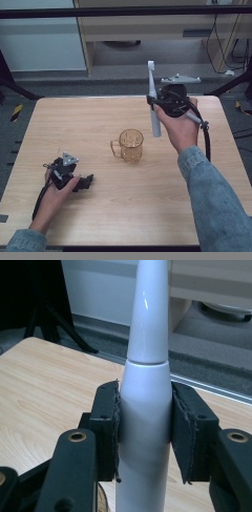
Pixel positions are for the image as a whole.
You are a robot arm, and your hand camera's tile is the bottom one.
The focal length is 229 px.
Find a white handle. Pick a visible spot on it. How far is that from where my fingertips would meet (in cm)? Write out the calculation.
Where the fingertips would meet: pixel (141, 403), depth ≈ 11.2 cm
White handle: pixel (143, 417), depth ≈ 8.9 cm
Forward = object depth - fingertip depth = 8.9 - 11.2 = -2.3 cm
Right of the fingertips ≈ -0.1 cm
Down from the fingertips ≈ 0.4 cm
Straight-line distance = sqrt(forward^2 + right^2 + down^2) = sqrt((-2.3)^2 + (-0.1)^2 + 0.4^2) = 2.3 cm
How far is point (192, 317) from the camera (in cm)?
170.0
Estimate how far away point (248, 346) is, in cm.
141.4
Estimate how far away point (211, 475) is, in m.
0.075
